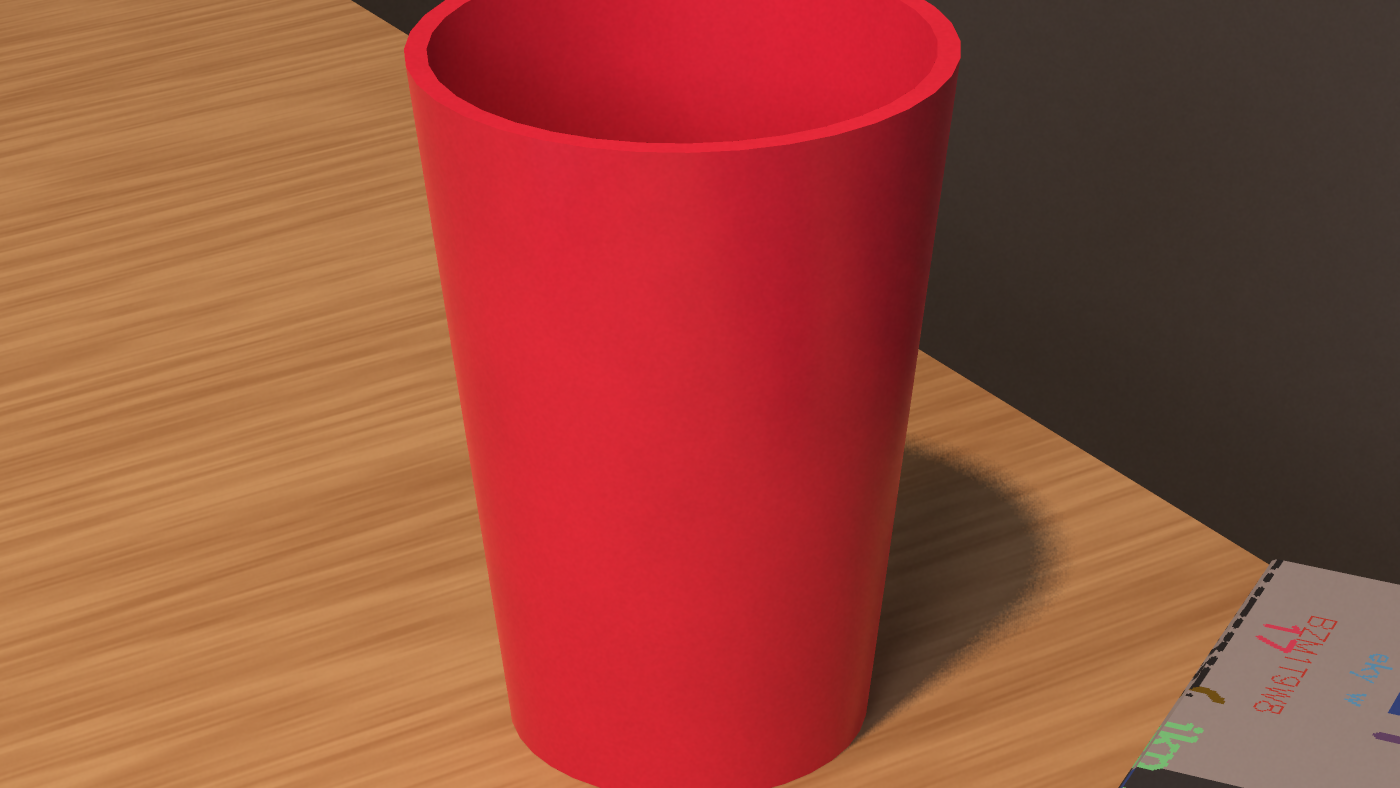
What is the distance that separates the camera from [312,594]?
565 millimetres

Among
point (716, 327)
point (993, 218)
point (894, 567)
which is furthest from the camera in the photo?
point (993, 218)

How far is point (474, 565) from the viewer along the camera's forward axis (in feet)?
1.878

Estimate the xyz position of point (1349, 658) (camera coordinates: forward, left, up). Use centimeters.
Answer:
(40.3, -7.1, -2.9)

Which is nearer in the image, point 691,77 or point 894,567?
point 691,77

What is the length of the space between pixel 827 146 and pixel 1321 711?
107 mm

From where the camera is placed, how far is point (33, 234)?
0.686 meters

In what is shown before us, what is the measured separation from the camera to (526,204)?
468mm

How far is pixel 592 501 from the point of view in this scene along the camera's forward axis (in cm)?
48.9

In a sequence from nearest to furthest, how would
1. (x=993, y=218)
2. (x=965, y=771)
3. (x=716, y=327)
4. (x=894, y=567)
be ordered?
(x=716, y=327) → (x=965, y=771) → (x=894, y=567) → (x=993, y=218)

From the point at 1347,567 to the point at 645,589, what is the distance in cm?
39.7

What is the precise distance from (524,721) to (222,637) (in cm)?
5.7

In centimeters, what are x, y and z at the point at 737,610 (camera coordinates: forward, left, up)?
(49.6, -0.5, -2.9)

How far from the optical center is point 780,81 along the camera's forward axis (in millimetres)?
523

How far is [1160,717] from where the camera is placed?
20.91 inches

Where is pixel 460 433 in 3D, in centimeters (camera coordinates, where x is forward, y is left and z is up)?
(61.3, 4.0, -0.7)

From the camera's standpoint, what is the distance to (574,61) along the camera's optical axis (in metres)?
0.522

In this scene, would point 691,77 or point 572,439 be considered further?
point 691,77

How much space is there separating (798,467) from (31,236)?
0.244 m

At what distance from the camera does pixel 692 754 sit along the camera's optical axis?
0.508 metres

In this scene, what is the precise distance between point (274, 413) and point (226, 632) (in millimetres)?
73

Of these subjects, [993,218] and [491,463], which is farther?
[993,218]
